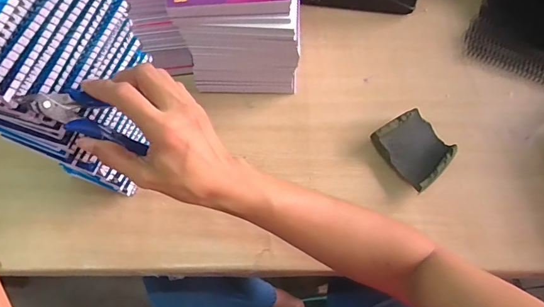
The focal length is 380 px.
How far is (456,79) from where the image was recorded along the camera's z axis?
0.583m

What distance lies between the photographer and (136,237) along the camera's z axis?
1.508ft

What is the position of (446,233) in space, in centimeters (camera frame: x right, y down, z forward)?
(21.6, 10.0, 48.3)

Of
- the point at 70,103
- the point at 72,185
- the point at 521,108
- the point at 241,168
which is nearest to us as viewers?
the point at 70,103

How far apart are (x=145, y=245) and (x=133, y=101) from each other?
245 millimetres

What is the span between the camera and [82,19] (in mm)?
301

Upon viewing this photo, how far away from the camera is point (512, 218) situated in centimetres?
49.2

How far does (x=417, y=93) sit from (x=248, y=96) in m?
0.243

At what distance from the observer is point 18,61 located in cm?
25.6

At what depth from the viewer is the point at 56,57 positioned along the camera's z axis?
0.287m

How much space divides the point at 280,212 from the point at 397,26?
1.373 feet

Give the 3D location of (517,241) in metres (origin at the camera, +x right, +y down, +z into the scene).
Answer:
(0.304, 0.110, 0.484)

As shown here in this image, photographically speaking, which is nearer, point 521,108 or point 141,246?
point 141,246

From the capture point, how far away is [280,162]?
0.504 meters

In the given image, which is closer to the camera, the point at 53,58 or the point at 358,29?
the point at 53,58

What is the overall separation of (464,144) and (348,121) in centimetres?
15.4

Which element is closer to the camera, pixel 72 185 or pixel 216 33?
pixel 216 33

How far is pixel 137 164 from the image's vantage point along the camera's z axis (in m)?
0.290

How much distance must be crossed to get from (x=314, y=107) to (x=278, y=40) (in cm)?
12.9

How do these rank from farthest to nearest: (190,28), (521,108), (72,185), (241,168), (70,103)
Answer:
(521,108) > (72,185) > (190,28) > (241,168) > (70,103)

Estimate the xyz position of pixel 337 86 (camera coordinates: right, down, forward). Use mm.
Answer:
(93, -96, 565)

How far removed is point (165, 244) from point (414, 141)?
34.0 centimetres

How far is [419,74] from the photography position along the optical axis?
58.2cm
